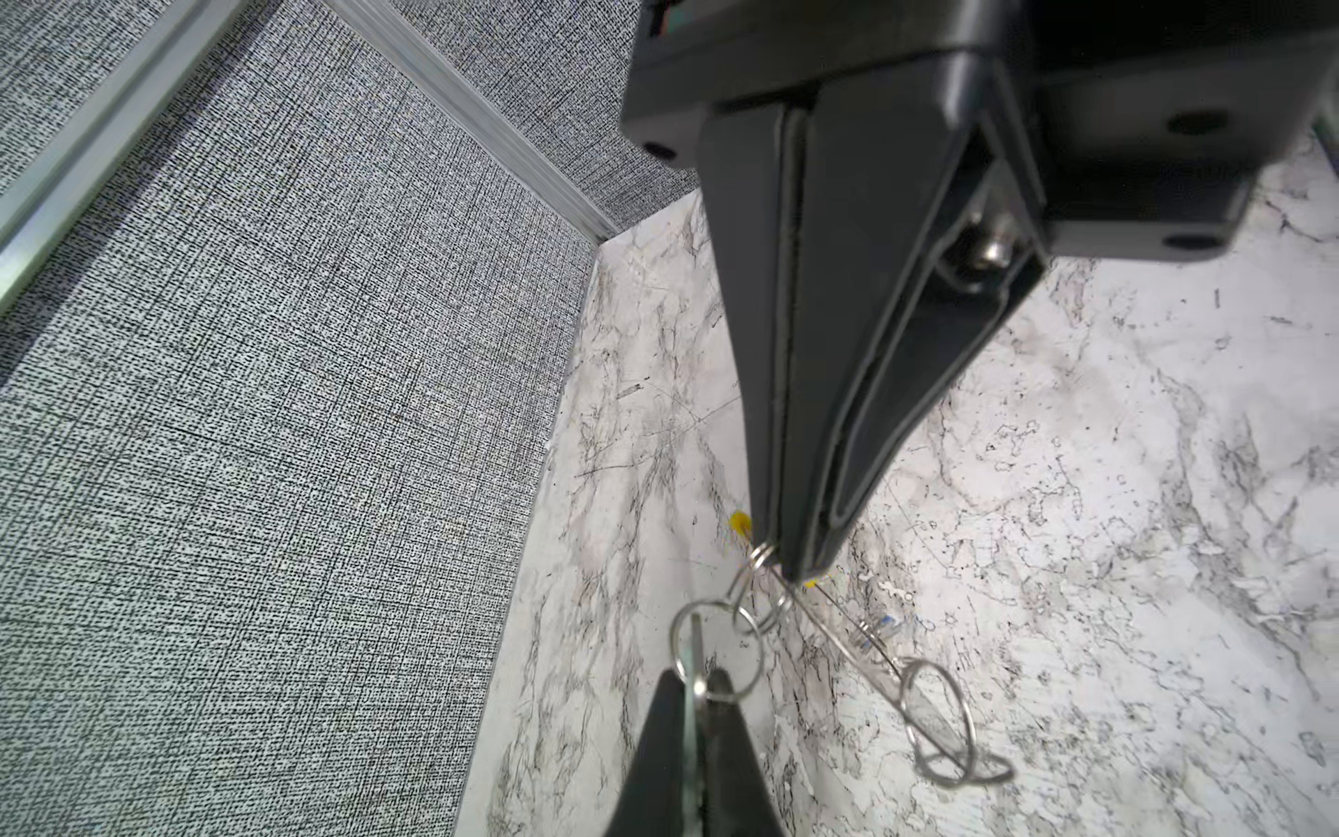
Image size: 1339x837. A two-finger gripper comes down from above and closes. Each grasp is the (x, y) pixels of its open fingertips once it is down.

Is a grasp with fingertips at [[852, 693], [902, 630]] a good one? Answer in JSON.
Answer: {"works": true}

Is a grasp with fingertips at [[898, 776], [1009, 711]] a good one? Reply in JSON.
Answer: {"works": true}

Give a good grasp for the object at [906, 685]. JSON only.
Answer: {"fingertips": [[928, 812], [943, 638]]}

